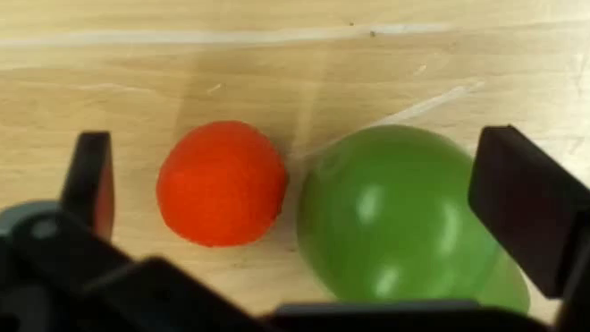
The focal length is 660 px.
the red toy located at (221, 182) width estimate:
2 inches
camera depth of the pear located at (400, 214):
8 inches
